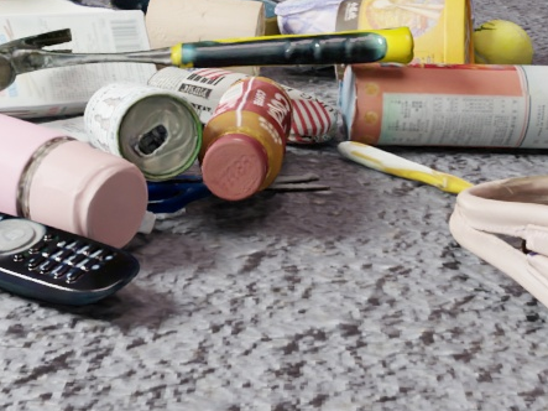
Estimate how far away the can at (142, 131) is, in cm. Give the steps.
Opposite edges: (83, 126), (202, 126)
Physical span: about 7.9 cm
Apparent span = 202 - 83 = 119 px
Focal length: about 1140 px
Distance = focal length * physical span / apparent span = 1140 * 7.9 / 119 = 75.7 cm
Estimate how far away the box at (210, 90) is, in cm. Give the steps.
Opposite edges: (149, 80), (340, 128)
Physical span: about 16.2 cm
Apparent span = sqrt((340 - 149)^2 + (128 - 80)^2) = 197 px
Distance = focal length * physical span / apparent span = 1140 * 16.2 / 197 = 93.7 cm
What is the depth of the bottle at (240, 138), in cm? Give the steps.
Opposite edges: (257, 76), (231, 201)
Physical span: about 8.7 cm
Apparent span = sqrt((257 - 231)^2 + (201 - 76)^2) = 128 px
Distance = focal length * physical span / apparent span = 1140 * 8.7 / 128 = 77.5 cm
